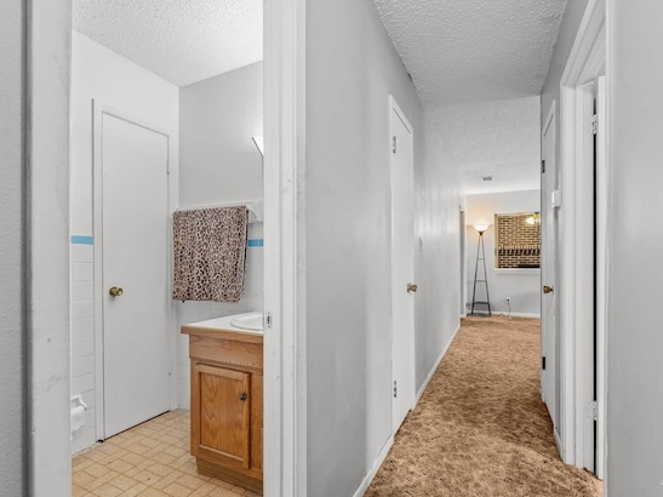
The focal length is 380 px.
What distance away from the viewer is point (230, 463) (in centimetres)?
182

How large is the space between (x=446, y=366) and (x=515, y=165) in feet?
10.3

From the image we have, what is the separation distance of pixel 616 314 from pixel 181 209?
2.74 m

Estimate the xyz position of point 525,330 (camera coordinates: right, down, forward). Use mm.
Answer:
(2947, 1243, 5616)

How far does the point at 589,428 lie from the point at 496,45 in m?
2.26

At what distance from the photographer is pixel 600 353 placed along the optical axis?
180cm

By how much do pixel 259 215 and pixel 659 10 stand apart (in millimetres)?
2093

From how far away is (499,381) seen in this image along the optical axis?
11.0ft

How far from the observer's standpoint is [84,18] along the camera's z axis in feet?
7.04

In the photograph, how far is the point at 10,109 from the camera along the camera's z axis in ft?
1.73

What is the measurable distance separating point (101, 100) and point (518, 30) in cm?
258

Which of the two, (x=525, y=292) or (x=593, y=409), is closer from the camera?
(x=593, y=409)

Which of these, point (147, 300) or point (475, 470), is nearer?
point (475, 470)

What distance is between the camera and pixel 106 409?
2.40 metres

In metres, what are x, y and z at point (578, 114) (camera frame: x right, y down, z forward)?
(1.31, -0.71, 1.96)

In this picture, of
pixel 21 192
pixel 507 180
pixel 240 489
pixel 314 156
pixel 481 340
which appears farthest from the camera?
pixel 507 180

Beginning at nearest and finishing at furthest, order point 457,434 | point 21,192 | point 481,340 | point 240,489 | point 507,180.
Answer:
point 21,192 → point 240,489 → point 457,434 → point 481,340 → point 507,180

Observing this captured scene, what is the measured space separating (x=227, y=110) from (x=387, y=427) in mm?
2359

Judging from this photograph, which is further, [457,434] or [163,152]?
[163,152]

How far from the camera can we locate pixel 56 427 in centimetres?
56

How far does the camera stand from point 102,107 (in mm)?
2433

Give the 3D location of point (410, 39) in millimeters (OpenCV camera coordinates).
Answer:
(482, -1272, 2293)

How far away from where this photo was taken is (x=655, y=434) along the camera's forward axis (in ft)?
2.73
